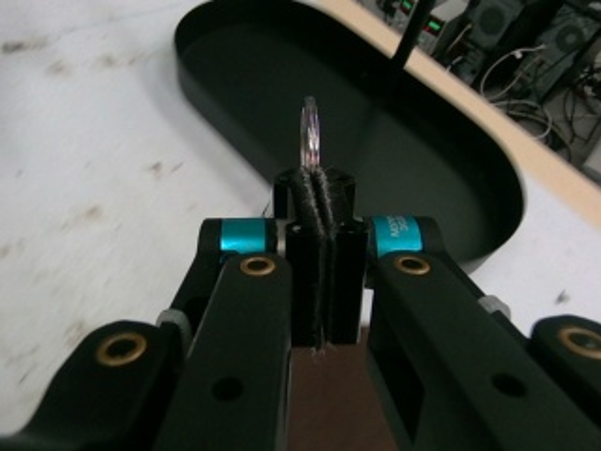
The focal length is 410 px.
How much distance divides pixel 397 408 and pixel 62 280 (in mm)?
204

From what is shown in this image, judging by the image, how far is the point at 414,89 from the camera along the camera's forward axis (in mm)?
327

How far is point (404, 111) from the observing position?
1.104 ft

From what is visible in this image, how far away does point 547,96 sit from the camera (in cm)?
153.2

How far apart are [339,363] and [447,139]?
8.25 inches

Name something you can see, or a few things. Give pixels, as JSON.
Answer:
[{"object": "small thin clear ring", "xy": [310, 128]}]

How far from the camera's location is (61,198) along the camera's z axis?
0.796 feet

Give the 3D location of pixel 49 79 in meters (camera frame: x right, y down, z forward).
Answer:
(-0.190, -0.110, 0.297)

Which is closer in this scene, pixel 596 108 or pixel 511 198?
pixel 511 198

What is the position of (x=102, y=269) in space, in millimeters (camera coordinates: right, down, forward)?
(-112, 25, 223)

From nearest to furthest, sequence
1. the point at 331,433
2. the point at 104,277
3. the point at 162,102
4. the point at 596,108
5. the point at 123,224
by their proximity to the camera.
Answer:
the point at 331,433, the point at 104,277, the point at 123,224, the point at 162,102, the point at 596,108

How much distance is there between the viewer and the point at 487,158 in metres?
0.303

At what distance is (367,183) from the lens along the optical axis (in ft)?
0.953

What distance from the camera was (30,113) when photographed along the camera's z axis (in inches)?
10.83

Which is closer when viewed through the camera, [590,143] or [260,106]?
[260,106]

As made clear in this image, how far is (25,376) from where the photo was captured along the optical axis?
18.7 cm

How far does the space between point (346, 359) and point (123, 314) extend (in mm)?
118

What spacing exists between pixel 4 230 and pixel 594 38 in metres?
1.689
